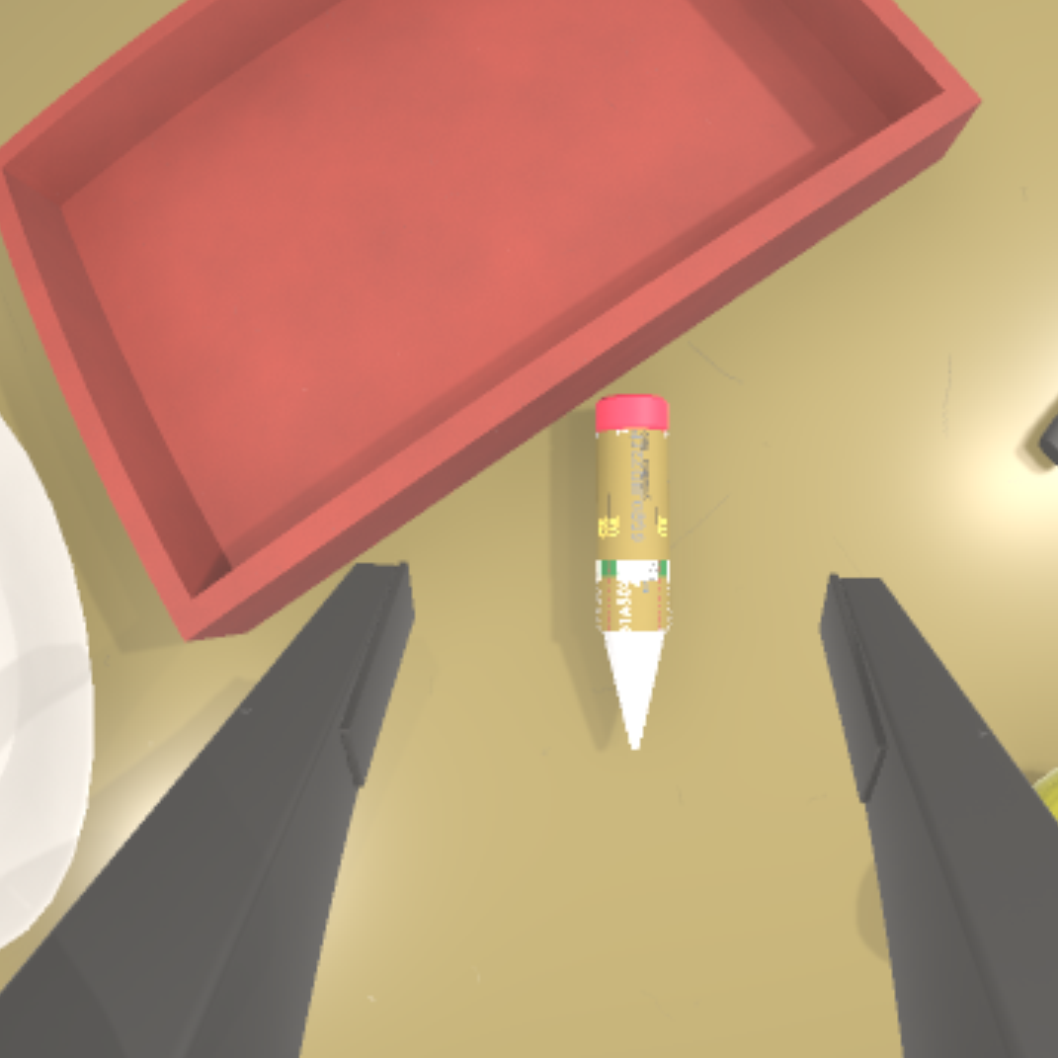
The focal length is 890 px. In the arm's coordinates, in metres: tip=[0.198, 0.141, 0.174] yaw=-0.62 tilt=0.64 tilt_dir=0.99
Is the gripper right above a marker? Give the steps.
Marker: pixel (632, 543)
Spot straight below the gripper: (630, 581)
Error right in the picture ≈ 0.001 m
Error up in the picture ≈ 0.009 m
Picture right, in the arm's axes = (cos(yaw), sin(yaw)) = (cos(-0.62), sin(-0.62)) = (0.814, -0.581)
Picture up, in the arm's axes = (-sin(yaw), cos(yaw)) = (0.581, 0.814)
Move = error right × picture right + error up × picture up = 0.001 × (0.814, -0.581) + 0.009 × (0.581, 0.814) = (0.006, 0.007) m
Goal = tip + move = (0.198, 0.141) + (0.006, 0.007) = (0.204, 0.148) m
Length of the move = √(0.006² + 0.007²) = 0.009 m
Lined up (within 0.02 m)? 0.009 < 0.02, so yes
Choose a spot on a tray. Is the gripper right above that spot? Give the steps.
Tray: pixel (446, 179)
Spot straight below the gripper: (630, 581)
Error right in the picture ≈ -0.056 m
Error up in the picture ≈ 0.111 m
Picture right, in the arm's axes = (cos(yaw), sin(yaw)) = (cos(-0.62), sin(-0.62)) = (0.814, -0.581)
Picture up, in the arm's axes = (-sin(yaw), cos(yaw)) = (0.581, 0.814)
Move = error right × picture right + error up × picture up = -0.056 × (0.814, -0.581) + 0.111 × (0.581, 0.814) = (0.019, 0.123) m
Goal = tip + move = (0.198, 0.141) + (0.019, 0.123) = (0.217, 0.264) m
Length of the move = √(0.019² + 0.123²) = 0.124 m
Lined up (within 0.02 m)? 0.124 ≥ 0.02, so no
